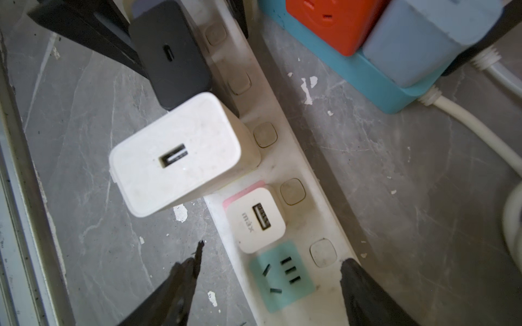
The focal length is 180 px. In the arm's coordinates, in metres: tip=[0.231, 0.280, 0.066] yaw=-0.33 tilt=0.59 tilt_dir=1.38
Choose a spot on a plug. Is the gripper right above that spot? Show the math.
Plug: at (254, 213)
Spot straight below the gripper: (270, 250)
Gap right in the image ≈ -0.006 m
Gap up in the image ≈ 0.027 m
Image right, in the arm's axes = (cos(yaw), sin(yaw)) = (cos(-0.33), sin(-0.33)) = (0.946, -0.324)
Image up, in the arm's axes = (-sin(yaw), cos(yaw)) = (0.324, 0.946)
Move = gap right · image right + gap up · image up = -0.006 · (0.946, -0.324) + 0.027 · (0.324, 0.946) = (0.003, 0.027) m
Goal = tip + move = (0.231, 0.280) + (0.003, 0.027) = (0.234, 0.307) m
Distance to move = √(0.003² + 0.027²) = 0.027 m
Lined up (within 0.02 m)? 0.027 ≥ 0.02, so no
